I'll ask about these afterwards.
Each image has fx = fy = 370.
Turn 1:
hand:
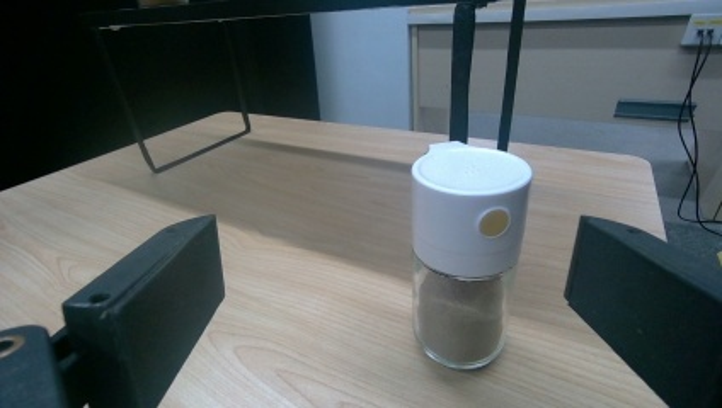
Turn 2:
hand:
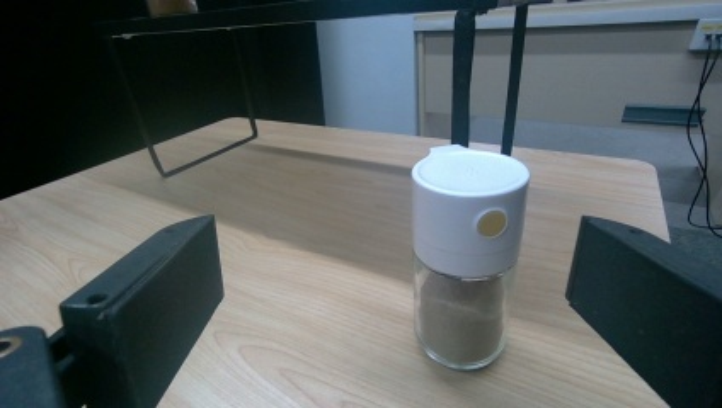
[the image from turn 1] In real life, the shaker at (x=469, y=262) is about 17 centimetres long.
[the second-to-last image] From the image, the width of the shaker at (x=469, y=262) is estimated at 6 centimetres.
